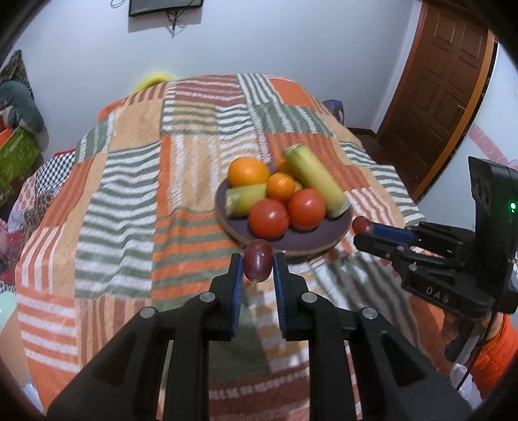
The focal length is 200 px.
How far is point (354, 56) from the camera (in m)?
1.129
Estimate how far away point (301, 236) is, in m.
0.244
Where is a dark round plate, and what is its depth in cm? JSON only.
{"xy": [301, 243], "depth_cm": 23.1}
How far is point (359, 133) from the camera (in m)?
1.885
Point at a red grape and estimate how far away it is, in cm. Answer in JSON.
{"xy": [258, 263], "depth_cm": 11.3}
